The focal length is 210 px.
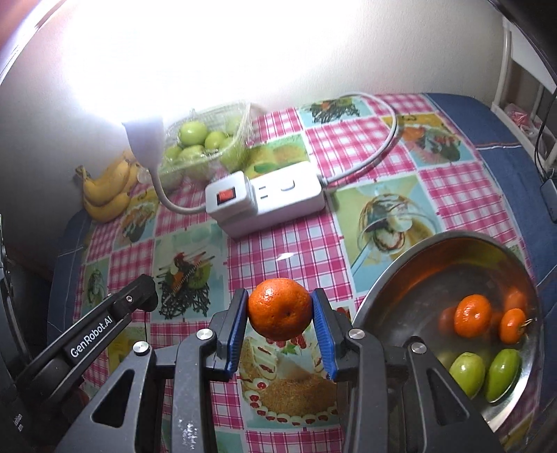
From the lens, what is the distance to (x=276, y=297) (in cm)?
10.4

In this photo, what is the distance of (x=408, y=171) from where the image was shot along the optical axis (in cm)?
21.2

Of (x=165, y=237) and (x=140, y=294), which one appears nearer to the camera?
(x=140, y=294)

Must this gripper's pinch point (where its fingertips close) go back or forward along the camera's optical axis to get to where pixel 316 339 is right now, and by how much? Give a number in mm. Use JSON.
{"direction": "forward", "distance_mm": 43}

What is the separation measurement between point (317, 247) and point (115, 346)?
324 mm

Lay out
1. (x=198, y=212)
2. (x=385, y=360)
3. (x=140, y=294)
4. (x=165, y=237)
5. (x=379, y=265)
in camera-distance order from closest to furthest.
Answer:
(x=385, y=360)
(x=140, y=294)
(x=379, y=265)
(x=198, y=212)
(x=165, y=237)

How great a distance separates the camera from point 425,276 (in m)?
0.159

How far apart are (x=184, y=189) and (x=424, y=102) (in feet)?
1.453

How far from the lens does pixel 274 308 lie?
4.01 inches

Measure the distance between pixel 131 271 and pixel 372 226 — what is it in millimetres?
329

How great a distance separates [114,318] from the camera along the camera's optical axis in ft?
0.273

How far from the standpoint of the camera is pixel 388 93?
281 millimetres

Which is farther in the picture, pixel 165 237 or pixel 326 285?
pixel 165 237

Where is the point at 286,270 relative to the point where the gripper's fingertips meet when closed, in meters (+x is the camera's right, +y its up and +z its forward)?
(0.008, 0.006, 0.078)

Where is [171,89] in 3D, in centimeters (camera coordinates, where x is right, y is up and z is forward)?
(-18.6, 26.2, 27.1)

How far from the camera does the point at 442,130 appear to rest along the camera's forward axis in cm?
22.3

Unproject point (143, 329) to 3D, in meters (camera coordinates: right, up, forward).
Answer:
(-0.175, -0.118, 0.222)

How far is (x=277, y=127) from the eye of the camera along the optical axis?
0.304 metres

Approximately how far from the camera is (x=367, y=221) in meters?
0.204

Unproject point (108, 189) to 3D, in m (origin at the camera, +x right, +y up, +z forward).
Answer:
(-0.318, 0.093, 0.299)

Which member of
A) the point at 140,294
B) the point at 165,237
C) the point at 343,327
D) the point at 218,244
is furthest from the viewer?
the point at 165,237

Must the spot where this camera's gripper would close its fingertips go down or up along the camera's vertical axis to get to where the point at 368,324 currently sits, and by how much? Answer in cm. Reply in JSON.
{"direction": "down", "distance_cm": 2.9}

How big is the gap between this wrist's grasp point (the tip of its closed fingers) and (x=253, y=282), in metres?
0.086

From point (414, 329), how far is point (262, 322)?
0.144 m

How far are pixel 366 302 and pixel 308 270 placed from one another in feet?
0.230

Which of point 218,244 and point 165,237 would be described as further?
point 165,237

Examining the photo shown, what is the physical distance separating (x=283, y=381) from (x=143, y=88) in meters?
0.478
